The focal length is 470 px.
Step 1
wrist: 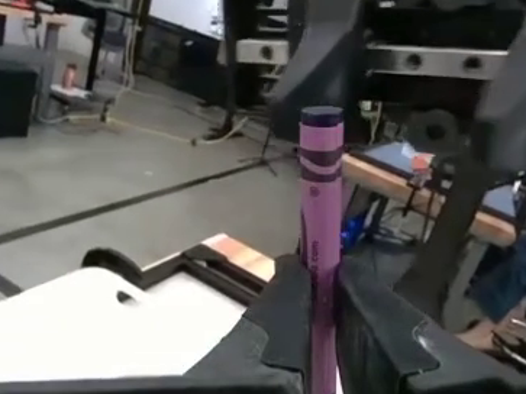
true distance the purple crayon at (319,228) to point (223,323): 23.9 inches
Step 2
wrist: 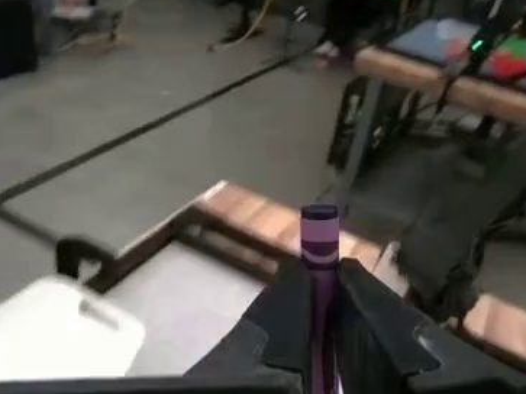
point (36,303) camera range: 18.4 inches
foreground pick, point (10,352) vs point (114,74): point (10,352)
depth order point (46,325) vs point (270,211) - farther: point (270,211)
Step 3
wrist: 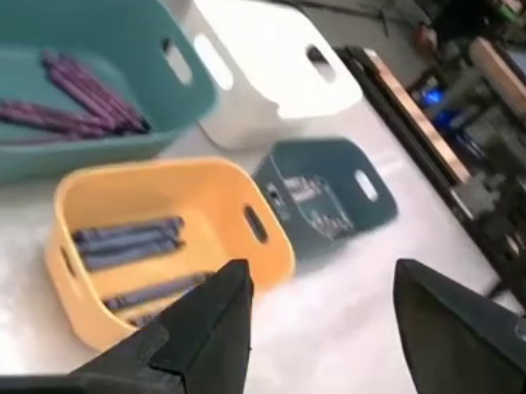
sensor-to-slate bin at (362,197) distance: 20.2 inches
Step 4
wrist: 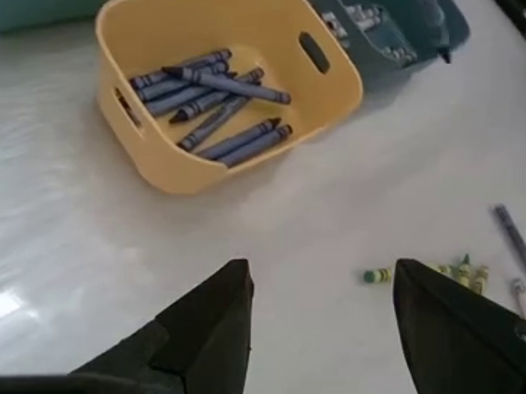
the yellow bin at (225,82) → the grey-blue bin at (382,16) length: 9.2 inches
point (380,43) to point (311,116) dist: 6.4 inches
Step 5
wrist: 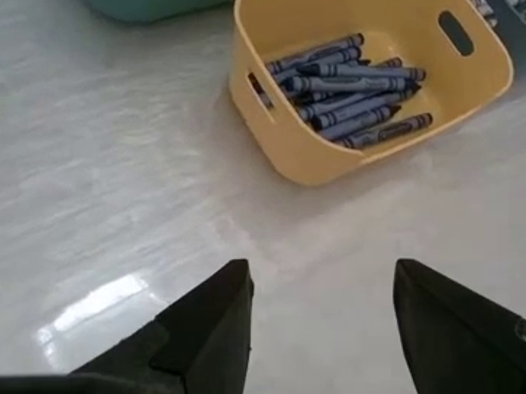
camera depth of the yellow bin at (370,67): 11.7 inches
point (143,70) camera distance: 10.7 inches
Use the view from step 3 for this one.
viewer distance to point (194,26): 17.1 inches
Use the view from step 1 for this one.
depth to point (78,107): 144.6 inches
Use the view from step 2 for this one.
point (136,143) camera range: 102.8 inches
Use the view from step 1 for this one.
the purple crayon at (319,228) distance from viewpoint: 3.8 inches
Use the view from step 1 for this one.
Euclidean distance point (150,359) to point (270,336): 17.6 inches
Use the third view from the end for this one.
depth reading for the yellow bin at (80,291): 10.1 inches
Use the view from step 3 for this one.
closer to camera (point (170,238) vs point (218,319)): point (218,319)
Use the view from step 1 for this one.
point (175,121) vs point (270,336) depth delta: 166.7 inches
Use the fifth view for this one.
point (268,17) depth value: 10.3 inches
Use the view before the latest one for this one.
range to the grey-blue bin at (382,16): 18.2 inches
